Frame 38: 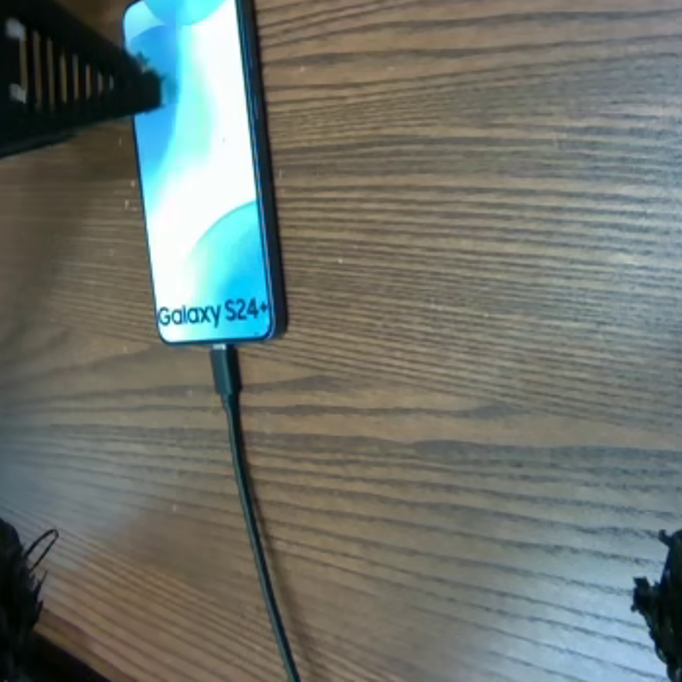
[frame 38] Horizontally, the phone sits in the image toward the left.
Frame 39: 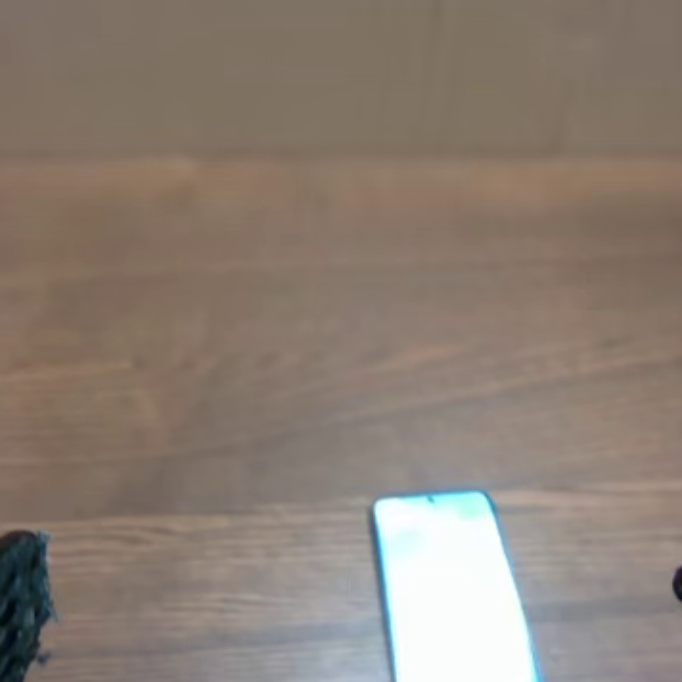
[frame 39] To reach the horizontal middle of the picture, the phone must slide left.
